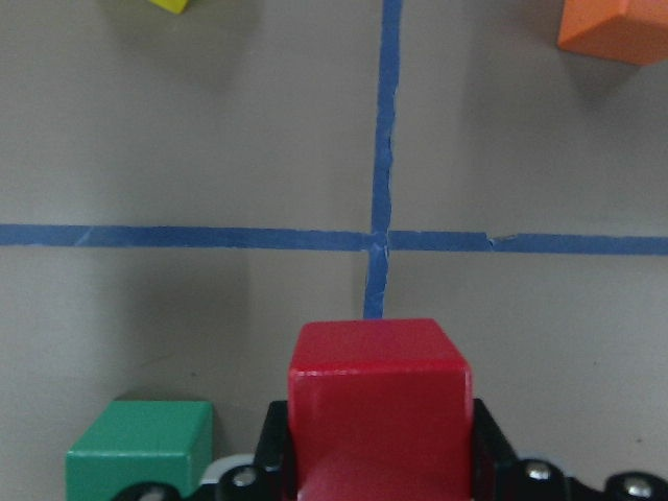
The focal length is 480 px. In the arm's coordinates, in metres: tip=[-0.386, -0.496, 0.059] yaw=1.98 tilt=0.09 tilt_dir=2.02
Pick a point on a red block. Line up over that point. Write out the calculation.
Red block: pixel (381, 401)
Where the gripper would land: (374, 426)
Offset right in the picture ≈ -0.003 m
Offset up in the picture ≈ 0.022 m
Picture right, in the arm's axes = (cos(yaw), sin(yaw)) = (cos(1.98), sin(1.98)) = (-0.398, 0.917)
Picture up, in the arm's axes = (-sin(yaw), cos(yaw)) = (-0.917, -0.398)
Move = offset right · picture right + offset up · picture up = -0.003 · (-0.398, 0.917) + 0.022 · (-0.917, -0.398) = (-0.019, -0.012) m
Target = tip + move = (-0.386, -0.496) + (-0.019, -0.012) = (-0.405, -0.508) m
Distance to move = √((-0.019)² + (-0.012)²) = 0.022 m
Lined up already (within 0.02 m)? 0.022 ≥ 0.02, so no
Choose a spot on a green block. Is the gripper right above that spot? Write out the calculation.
Green block: pixel (140, 440)
Where the gripper would land: (374, 426)
Offset right in the picture ≈ -0.090 m
Offset up in the picture ≈ -0.022 m
Picture right, in the arm's axes = (cos(yaw), sin(yaw)) = (cos(1.98), sin(1.98)) = (-0.398, 0.917)
Picture up, in the arm's axes = (-sin(yaw), cos(yaw)) = (-0.917, -0.398)
Move = offset right · picture right + offset up · picture up = -0.090 · (-0.398, 0.917) + (-0.022) · (-0.917, -0.398) = (0.056, -0.074) m
Target = tip + move = (-0.386, -0.496) + (0.056, -0.074) = (-0.330, -0.570) m
Distance to move = √(0.056² + (-0.074)²) = 0.093 m
Lined up (within 0.02 m)? 0.093 ≥ 0.02, so no
